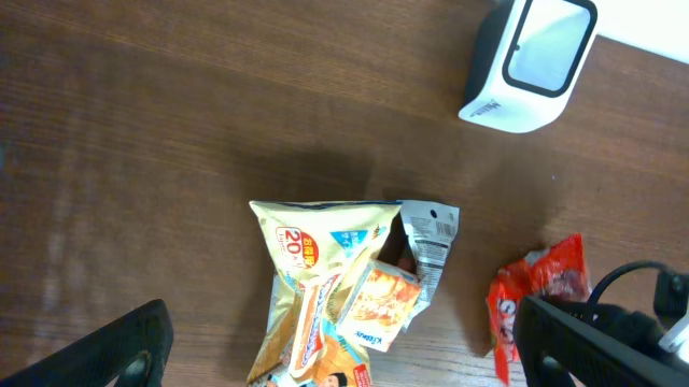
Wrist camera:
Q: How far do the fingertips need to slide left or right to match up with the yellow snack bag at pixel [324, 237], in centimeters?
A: 1.7 to the left
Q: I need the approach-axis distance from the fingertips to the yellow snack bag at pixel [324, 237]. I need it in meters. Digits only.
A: 0.169
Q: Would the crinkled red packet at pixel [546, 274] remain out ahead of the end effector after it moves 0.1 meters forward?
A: Yes.
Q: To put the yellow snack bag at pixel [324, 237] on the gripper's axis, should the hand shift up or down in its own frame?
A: down
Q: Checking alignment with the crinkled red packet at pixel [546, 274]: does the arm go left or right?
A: right
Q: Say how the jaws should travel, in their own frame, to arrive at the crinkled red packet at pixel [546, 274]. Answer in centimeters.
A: 20.6 to the right, then 15.9 down, then 21.4 forward
